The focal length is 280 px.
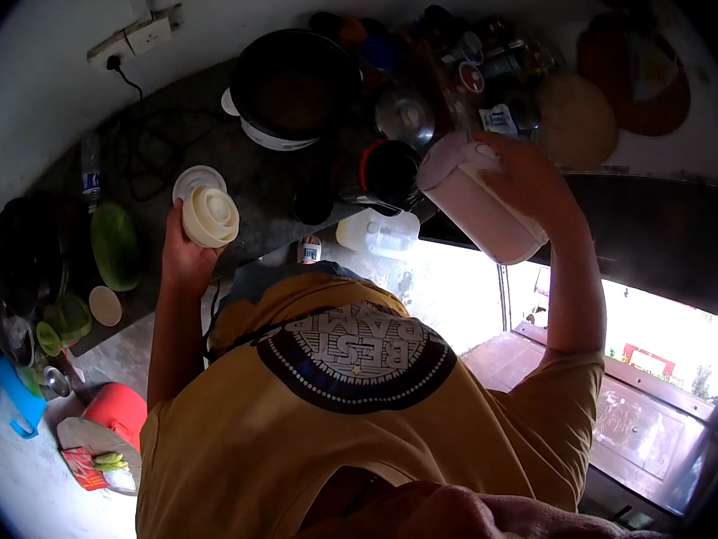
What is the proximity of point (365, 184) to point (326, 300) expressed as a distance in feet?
0.946

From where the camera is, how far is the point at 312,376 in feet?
0.700

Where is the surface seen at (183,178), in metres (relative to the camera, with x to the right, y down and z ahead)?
(-0.455, -0.236, 0.586)

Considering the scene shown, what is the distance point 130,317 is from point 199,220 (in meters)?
0.572

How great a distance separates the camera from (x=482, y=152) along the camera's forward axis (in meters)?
0.298

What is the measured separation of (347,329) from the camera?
248 millimetres

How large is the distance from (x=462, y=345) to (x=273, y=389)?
6.545 feet

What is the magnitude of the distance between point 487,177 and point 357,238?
822mm

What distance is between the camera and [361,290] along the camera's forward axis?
1.315 ft

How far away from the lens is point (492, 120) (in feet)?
2.712

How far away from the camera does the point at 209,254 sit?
0.375m

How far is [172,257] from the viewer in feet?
0.975

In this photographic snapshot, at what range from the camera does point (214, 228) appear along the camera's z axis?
12.25 inches

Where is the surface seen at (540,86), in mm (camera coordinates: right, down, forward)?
(841, -816, 839)

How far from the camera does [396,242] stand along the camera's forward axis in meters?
1.160

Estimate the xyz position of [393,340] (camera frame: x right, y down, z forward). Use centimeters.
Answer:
(3.3, 6.6, 25.2)

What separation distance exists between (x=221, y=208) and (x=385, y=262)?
123.5 cm

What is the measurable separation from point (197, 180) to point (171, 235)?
0.401 m
